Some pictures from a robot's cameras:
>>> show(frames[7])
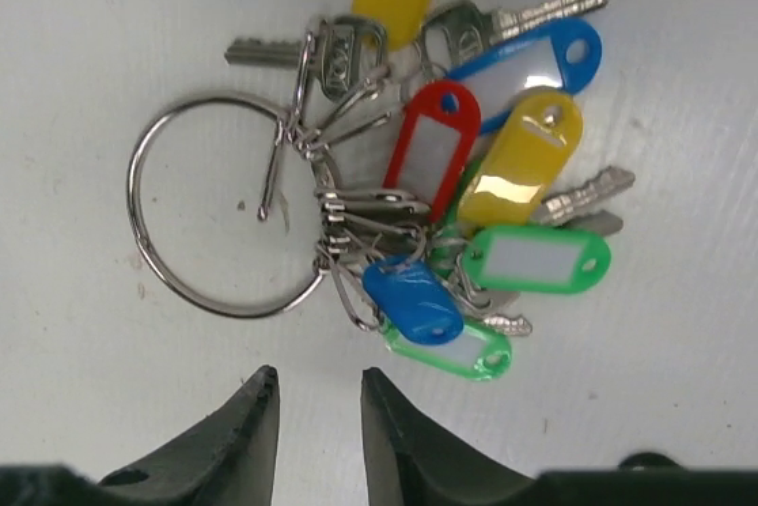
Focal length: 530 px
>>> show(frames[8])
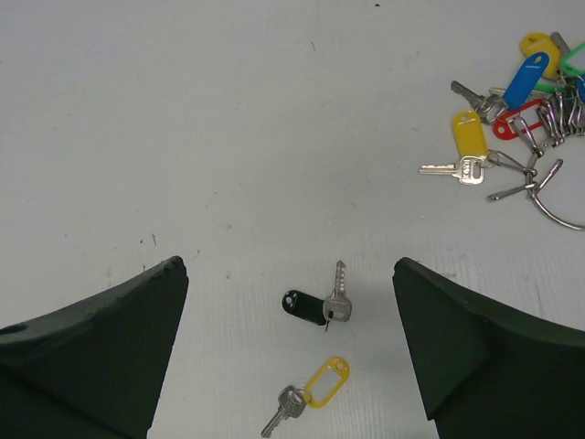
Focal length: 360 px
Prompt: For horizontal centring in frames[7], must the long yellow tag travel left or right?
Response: Left.

